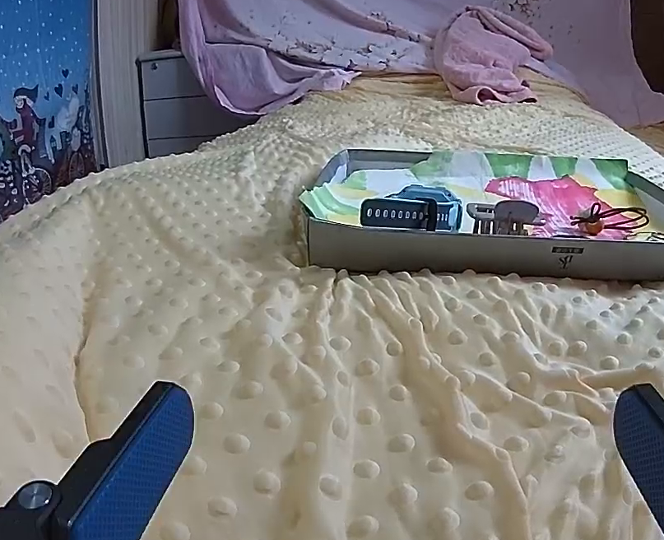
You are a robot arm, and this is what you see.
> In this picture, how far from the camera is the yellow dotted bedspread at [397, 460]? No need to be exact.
203 millimetres
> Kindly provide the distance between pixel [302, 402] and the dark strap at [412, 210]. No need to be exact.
156 millimetres
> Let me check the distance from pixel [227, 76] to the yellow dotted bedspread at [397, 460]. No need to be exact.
1415 millimetres
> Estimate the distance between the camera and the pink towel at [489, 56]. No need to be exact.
1248 millimetres
